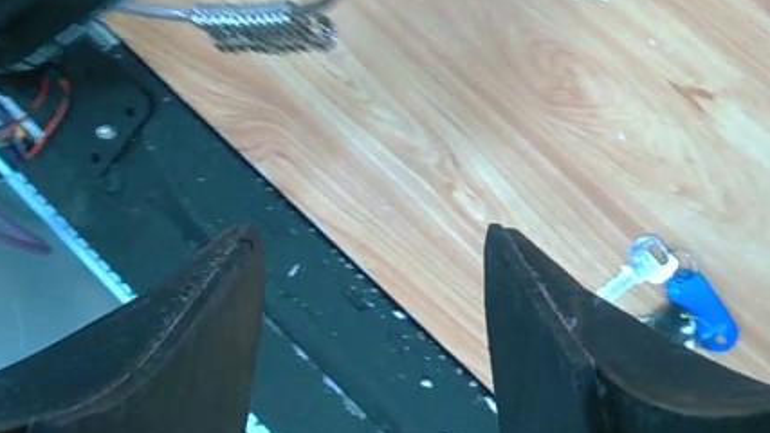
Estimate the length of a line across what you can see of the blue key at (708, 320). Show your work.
Physical span ≈ 5.0 cm
Endpoints: (677, 272), (727, 349)
Span in the image = √((727 - 677)² + (349 - 272)²) = 92 px
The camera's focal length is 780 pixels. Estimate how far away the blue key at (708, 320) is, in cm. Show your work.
Distance from the camera = focal length × physical span / span in the image = 780 × 5.0 / 92 = 42.4 cm
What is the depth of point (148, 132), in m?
0.506
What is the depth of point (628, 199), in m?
0.432
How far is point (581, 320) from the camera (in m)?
0.095
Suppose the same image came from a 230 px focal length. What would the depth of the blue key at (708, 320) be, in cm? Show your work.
Distance from the camera = focal length × physical span / span in the image = 230 × 5.0 / 92 = 12.5 cm
